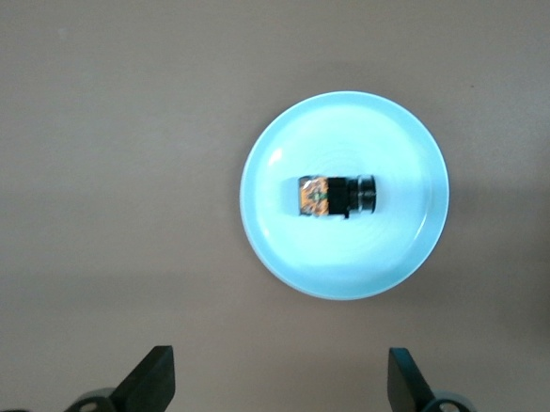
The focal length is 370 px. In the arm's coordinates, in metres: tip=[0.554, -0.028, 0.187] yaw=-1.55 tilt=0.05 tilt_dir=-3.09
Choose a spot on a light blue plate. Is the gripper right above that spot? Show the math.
Light blue plate: pixel (282, 259)
Spot straight below the gripper: (292, 270)
Offset right in the image ~ -0.009 m
Offset up in the image ~ 0.011 m
Image right, in the arm's axes = (cos(yaw), sin(yaw)) = (cos(-1.55), sin(-1.55)) = (0.021, -1.000)
Image up, in the arm's axes = (-sin(yaw), cos(yaw)) = (1.000, 0.021)
Move = offset right * image right + offset up * image up = -0.009 * (0.021, -1.000) + 0.011 * (1.000, 0.021) = (0.011, 0.009) m
Goal = tip + move = (0.554, -0.028) + (0.011, 0.009) = (0.565, -0.019) m
Length of the move = sqrt(0.011**2 + 0.009**2) = 0.014 m
Lined up (within 0.02 m)? 0.014 < 0.02, so yes
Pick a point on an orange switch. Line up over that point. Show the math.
Orange switch: pixel (337, 196)
Spot straight below the gripper: (292, 270)
Offset right in the image ~ 0.040 m
Offset up in the image ~ 0.070 m
Image right, in the arm's axes = (cos(yaw), sin(yaw)) = (cos(-1.55), sin(-1.55)) = (0.021, -1.000)
Image up, in the arm's axes = (-sin(yaw), cos(yaw)) = (1.000, 0.021)
Move = offset right * image right + offset up * image up = 0.040 * (0.021, -1.000) + 0.070 * (1.000, 0.021) = (0.071, -0.039) m
Goal = tip + move = (0.554, -0.028) + (0.071, -0.039) = (0.625, -0.067) m
Length of the move = sqrt(0.071**2 + (-0.039)**2) = 0.081 m
Already lined up (within 0.02 m)? 0.081 >= 0.02, so no
